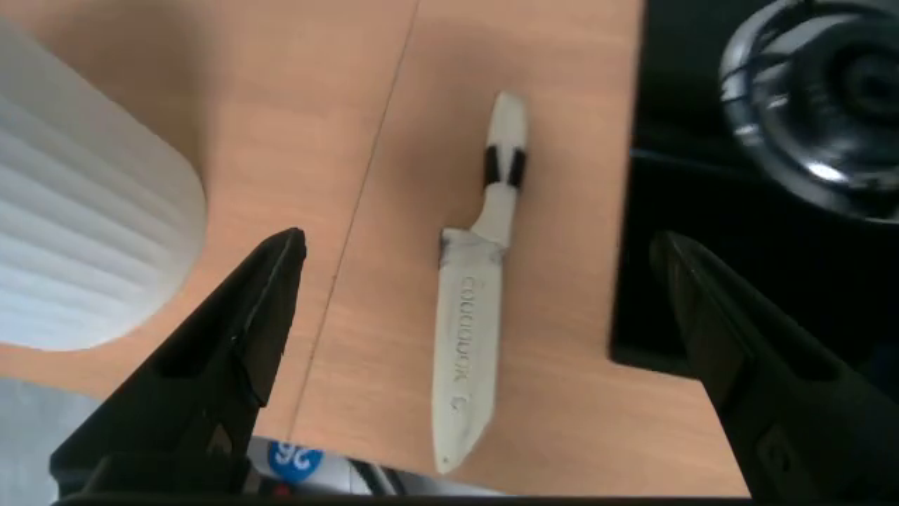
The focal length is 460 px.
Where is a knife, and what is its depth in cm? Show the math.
Position in the image: (472, 248)
Endpoints: (448, 471), (496, 98)
Apparent span = √((496 − 448)² + (471 − 98)²) = 376 px
Real span ≈ 27.2 cm
Distance from the camera = focal length × real span / apparent span = 460 × 27.2 / 376 = 33.3 cm
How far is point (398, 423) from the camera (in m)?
0.302
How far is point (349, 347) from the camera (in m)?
0.316
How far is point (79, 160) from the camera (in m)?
0.227
